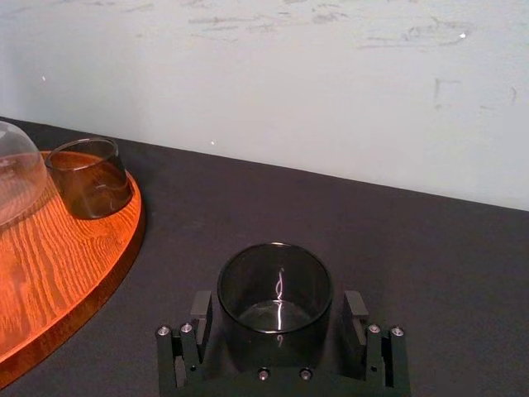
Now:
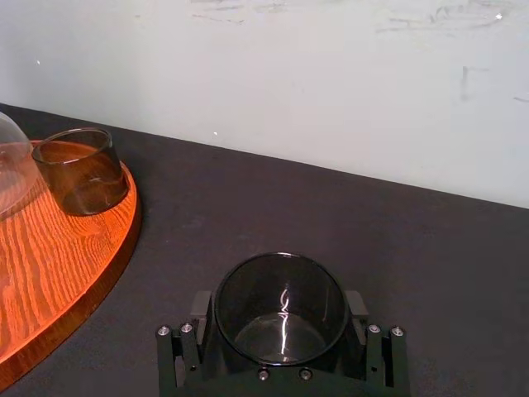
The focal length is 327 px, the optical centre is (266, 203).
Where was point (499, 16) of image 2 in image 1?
[463, 35]
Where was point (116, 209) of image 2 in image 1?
[121, 213]
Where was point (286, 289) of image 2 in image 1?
[280, 279]
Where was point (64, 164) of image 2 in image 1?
[74, 170]
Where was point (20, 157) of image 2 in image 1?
[30, 166]
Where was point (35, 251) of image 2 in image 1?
[48, 252]
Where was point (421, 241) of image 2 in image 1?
[402, 236]
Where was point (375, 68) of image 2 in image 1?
[358, 80]
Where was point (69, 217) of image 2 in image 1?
[78, 221]
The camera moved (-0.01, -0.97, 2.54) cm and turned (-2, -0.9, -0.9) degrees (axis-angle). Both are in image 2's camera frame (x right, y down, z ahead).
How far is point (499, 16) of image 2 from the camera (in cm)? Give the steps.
Match in image 1: (463, 35)
Lens distortion: small
Without the rotation = (463, 35) rotated by (2, 0.9, 0.9) degrees = (477, 22)
Shift in x = 477 − 499 = -22 px
Pixels from centre = 477 − 266 = 211 px
Depth = (focal length × move right − pixels from centre × move ahead) / shift = (327 × (-0.01) − 211 × 2.54) / (-22) = (-3.27 − 535.94) / (-22) = -539.21 / (-22) = 24.5 cm
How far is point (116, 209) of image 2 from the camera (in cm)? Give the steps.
Match in image 1: (121, 213)
Lens distortion: small
Without the rotation = (121, 213) rotated by (2, 0.9, 0.9) degrees = (127, 199)
Shift in x = 127 − 116 = 11 px
Pixels from centre = 127 − 266 = -139 px
Depth = (focal length × move right − pixels from centre × move ahead) / shift = (327 × (-0.01) − (-139) × 2.54) / 11 = (-3.27 − (-353.06)) / 11 = 349.79 / 11 = 31.8 cm
